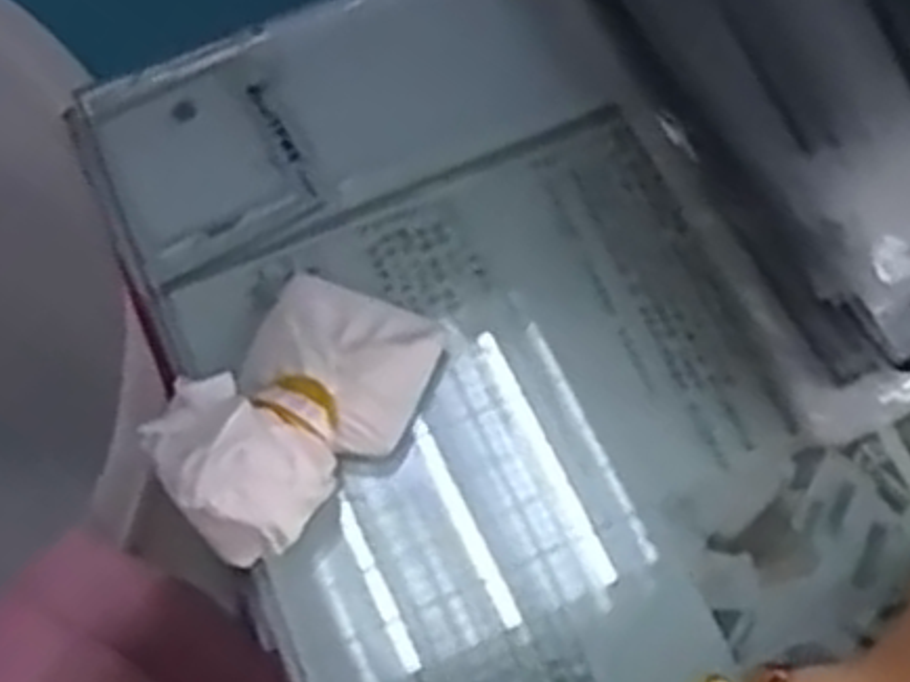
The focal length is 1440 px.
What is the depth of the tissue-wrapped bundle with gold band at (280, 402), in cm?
38.9
